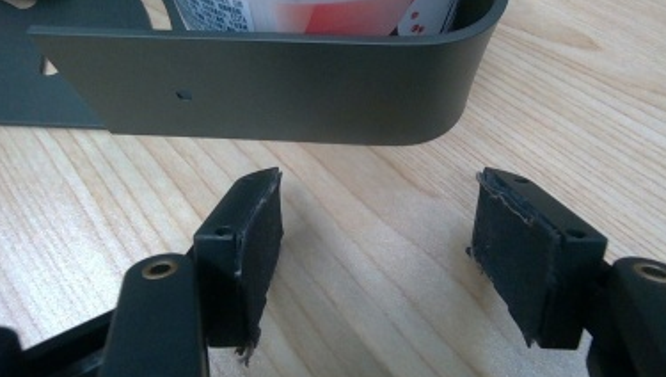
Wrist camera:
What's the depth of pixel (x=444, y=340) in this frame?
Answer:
approximately 3.8 inches
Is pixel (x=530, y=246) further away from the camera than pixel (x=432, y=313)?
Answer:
no
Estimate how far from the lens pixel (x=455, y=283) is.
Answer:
approximately 4.0 inches
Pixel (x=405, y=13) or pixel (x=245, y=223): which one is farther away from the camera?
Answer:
pixel (x=405, y=13)
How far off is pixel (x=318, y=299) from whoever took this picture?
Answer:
approximately 4.0 inches
